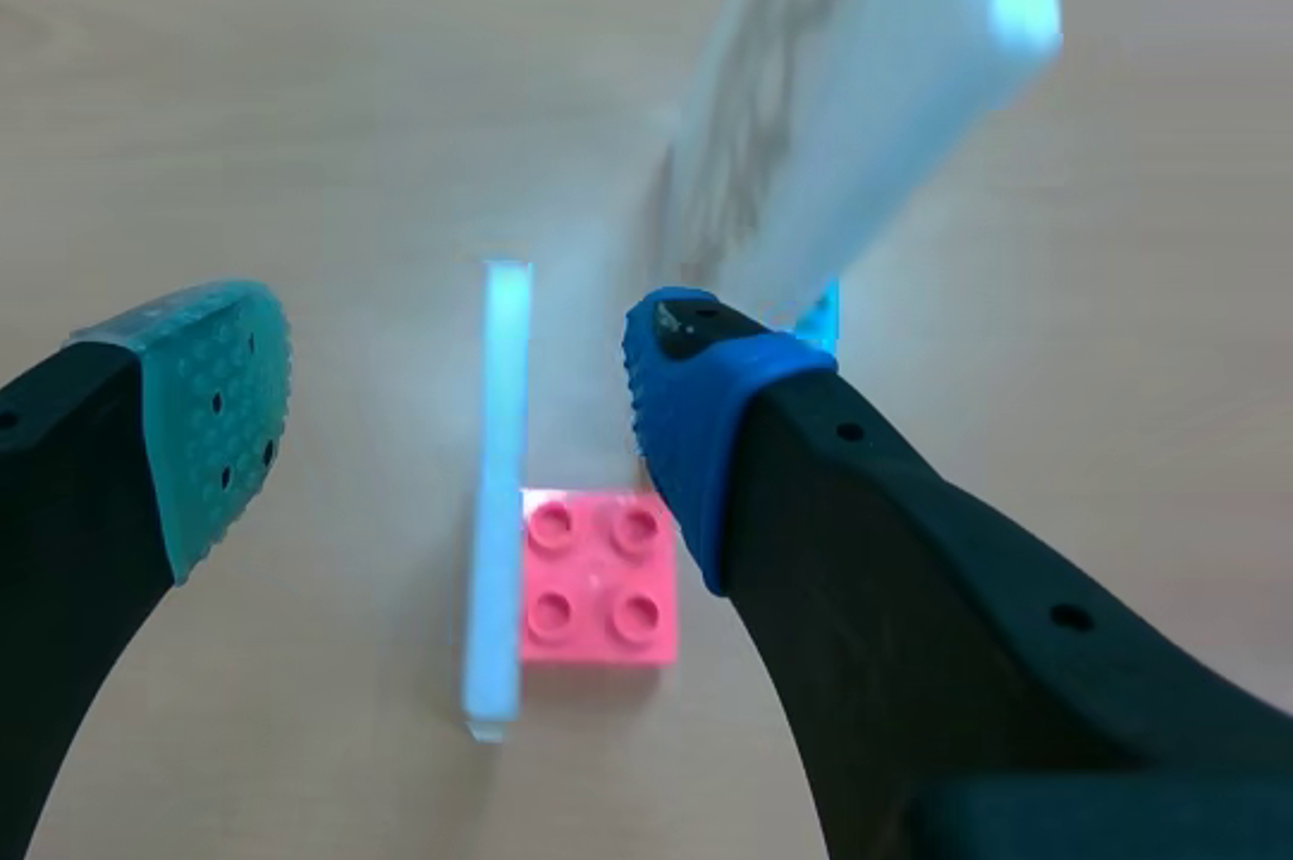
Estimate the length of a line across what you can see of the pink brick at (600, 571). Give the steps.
Real size ≈ 3.2 cm
Endpoints: (598, 662), (602, 492)
Size in the image = √((602 − 598)² + (662 − 492)²) = 170 px
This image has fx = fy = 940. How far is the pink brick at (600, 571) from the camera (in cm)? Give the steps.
Depth = focal length × real size ÷ size in the image = 940 × 3.2 ÷ 170 = 17.7 cm
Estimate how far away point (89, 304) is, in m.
0.221
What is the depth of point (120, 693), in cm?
18.6
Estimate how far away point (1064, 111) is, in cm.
27.1
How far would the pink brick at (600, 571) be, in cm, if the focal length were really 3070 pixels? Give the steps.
Depth = focal length × real size ÷ size in the image = 3070 × 3.2 ÷ 170 = 57.8 cm
